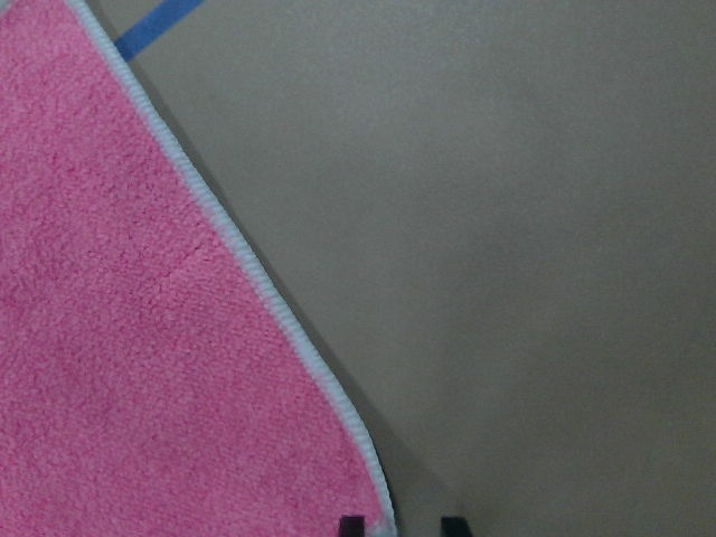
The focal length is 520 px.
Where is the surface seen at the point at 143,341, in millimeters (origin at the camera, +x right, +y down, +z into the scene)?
(-75, 26, 181)

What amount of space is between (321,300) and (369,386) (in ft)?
0.104

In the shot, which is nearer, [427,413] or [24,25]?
[427,413]

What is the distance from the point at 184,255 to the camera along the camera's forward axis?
0.180 metres

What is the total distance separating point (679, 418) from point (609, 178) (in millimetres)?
72

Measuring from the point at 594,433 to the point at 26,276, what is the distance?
20.4 cm

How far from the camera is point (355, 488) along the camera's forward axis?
16.2 cm

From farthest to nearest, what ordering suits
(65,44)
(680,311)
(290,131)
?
(65,44), (290,131), (680,311)

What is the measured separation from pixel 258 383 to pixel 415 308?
58 mm

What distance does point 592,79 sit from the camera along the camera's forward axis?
0.508 feet

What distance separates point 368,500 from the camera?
161mm

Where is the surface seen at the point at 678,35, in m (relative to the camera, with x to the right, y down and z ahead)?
(0.094, -0.068, 0.150)

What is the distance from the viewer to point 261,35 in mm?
178

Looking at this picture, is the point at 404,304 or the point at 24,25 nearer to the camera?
the point at 404,304

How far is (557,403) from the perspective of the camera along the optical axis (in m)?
0.153

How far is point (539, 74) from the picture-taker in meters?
0.158

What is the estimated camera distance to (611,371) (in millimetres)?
151

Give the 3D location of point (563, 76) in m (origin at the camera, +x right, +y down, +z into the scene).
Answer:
(0.062, -0.058, 0.157)

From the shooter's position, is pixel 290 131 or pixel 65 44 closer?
pixel 290 131

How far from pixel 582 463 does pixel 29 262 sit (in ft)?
0.668

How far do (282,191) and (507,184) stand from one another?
0.073 metres

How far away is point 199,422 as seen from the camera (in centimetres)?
17.5

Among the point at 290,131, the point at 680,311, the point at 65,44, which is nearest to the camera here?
the point at 680,311
